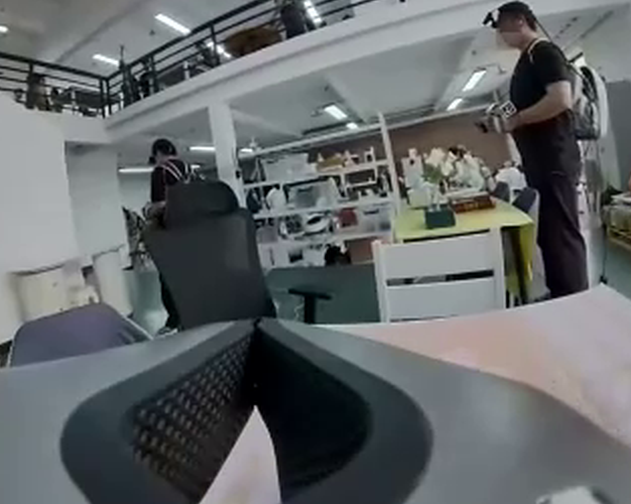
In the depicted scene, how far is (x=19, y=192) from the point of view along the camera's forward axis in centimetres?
189.1

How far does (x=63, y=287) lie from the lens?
7.229 ft

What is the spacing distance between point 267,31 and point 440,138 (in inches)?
213.67

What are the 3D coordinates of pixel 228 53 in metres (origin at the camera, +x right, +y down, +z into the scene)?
(-1.249, -2.956, 3.737)

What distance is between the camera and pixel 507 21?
4.155 feet

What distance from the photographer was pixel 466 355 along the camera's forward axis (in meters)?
0.514

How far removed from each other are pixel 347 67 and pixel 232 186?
2.104 m

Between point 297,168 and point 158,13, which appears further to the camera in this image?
point 158,13

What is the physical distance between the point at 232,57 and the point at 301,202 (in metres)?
2.554

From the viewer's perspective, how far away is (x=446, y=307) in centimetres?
90.0

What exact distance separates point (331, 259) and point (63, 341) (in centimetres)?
339.9

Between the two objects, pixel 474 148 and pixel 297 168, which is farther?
pixel 474 148

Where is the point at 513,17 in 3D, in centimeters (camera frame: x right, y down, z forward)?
(117.0, -119.1, 123.5)

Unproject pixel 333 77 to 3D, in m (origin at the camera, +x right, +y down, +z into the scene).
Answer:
(0.326, -2.410, 3.787)

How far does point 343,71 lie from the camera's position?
11.930ft

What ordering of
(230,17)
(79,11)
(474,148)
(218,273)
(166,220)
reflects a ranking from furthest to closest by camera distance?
(474,148), (79,11), (230,17), (218,273), (166,220)

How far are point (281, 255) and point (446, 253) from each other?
3.541m

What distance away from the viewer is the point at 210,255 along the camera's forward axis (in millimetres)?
1232

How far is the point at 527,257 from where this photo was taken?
53.81 inches

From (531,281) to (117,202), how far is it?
6.787 metres

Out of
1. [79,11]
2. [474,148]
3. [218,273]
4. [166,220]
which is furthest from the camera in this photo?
[474,148]

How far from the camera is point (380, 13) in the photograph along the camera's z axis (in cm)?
263.3

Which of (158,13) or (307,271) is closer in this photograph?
(307,271)
